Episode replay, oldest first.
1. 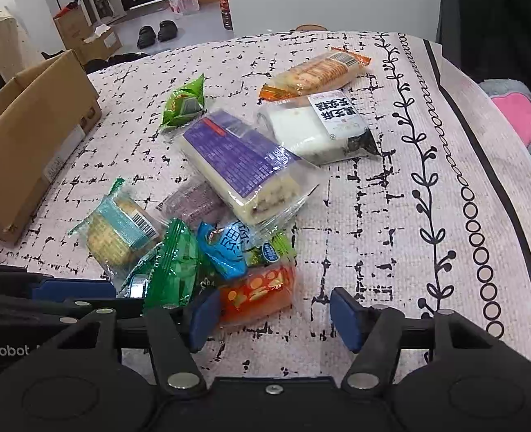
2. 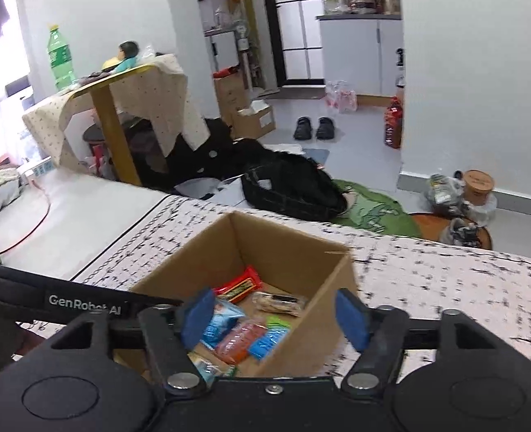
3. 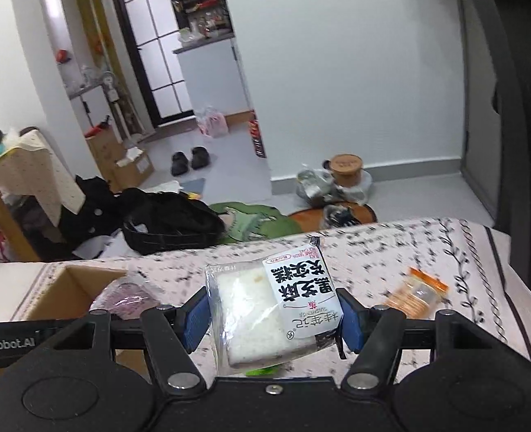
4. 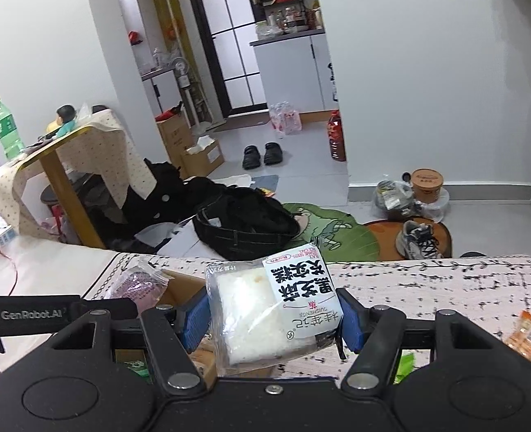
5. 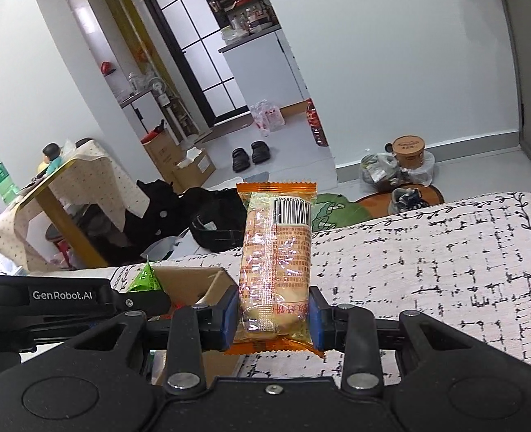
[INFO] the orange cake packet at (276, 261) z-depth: 0.134m
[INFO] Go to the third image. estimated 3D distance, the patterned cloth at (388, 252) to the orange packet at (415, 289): 0.079m
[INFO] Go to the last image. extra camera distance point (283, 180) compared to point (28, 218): 0.518m
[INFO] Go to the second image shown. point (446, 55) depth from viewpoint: 0.872m
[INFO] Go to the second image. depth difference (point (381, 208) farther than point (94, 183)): 0.455m
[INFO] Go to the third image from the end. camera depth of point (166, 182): 1.833m
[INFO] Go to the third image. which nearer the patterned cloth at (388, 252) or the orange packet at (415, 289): The orange packet
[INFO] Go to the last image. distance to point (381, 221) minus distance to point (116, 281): -0.193m
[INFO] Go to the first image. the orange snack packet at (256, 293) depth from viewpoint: 0.153m
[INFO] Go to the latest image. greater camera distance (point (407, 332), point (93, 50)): Point (93, 50)
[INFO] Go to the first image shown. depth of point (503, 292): 0.120m
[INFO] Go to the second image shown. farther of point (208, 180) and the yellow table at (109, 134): Point (208, 180)
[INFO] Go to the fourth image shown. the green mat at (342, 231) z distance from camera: 1.175m
